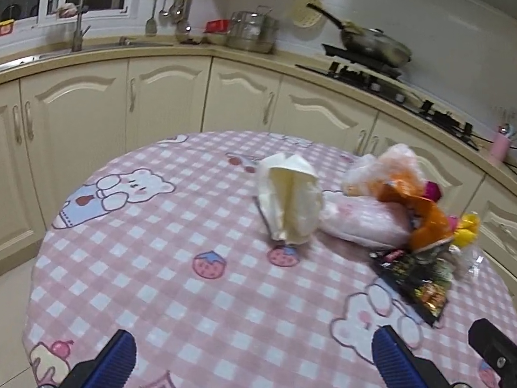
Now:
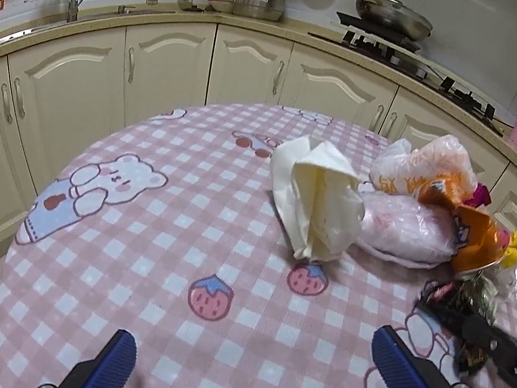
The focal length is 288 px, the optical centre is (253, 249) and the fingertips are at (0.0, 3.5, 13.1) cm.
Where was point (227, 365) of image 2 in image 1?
[221, 308]
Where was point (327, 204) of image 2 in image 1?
[297, 198]
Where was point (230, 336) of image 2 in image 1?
[223, 289]
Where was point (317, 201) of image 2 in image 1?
[289, 198]
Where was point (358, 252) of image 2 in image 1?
[326, 238]
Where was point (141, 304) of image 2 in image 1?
[157, 268]
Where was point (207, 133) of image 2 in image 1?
[205, 153]
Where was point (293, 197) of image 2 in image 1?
[272, 197]
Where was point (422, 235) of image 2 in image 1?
[378, 220]
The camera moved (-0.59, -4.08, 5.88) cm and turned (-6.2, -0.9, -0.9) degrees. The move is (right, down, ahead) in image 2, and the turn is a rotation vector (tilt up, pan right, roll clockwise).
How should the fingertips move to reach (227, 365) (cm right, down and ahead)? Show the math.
Same point in image 1: (221, 308)
Lens distortion: too large to triangulate
Estimated depth: about 13.9 cm
Right of the camera: about -1.4 cm
Down from the camera: about 5.9 cm
From the fingertips = (right, down, depth) - fingertips = (-1.4, 5.9, 13.9) - (0.0, 3.5, 13.1) = (-1.4, 2.4, 0.8) cm
If I closed now, would that point be between the fingertips? no
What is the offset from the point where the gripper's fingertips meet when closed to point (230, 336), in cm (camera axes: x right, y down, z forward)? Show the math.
Same point in image 1: (223, 289)
Lens distortion: small
Corrected for the turn = (223, 289) rotated by (6.2, 0.9, 0.9) degrees = (227, 257)
Disparity in y = 257 - 336 = -79 px
Pixels from centre = 257 - 249 = 8 px
Depth = (focal length * move down - pixels from centre * move ahead) / disparity = (288 * (-4.08) - 8 * 5.88) / (-79) = (-1175.04 - 47.04) / (-79) = -1222.08 / (-79) = 15.5 cm
Right of the camera: about -1.3 cm
Down from the camera: about 4.9 cm
From the fingertips = (right, down, depth) - fingertips = (-1.3, 4.9, 15.5) - (0.0, 3.5, 13.1) = (-1.3, 1.4, 2.4) cm
If I closed now, would that point be between the fingertips? no
